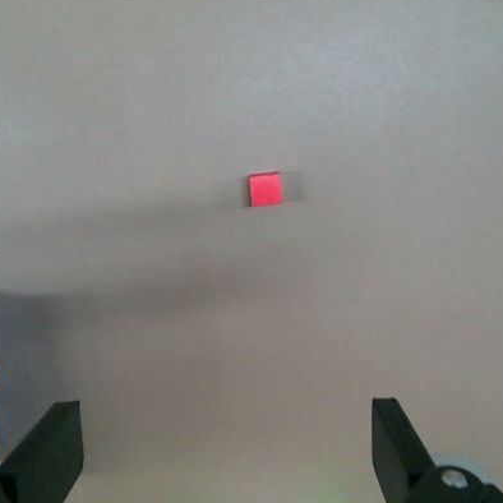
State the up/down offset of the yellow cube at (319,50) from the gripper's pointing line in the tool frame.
I'd need a view that shows the yellow cube, and this one doesn't.
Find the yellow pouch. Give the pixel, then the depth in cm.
This photo doesn't show any yellow pouch.
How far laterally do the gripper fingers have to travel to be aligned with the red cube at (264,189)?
right 2.1 centimetres
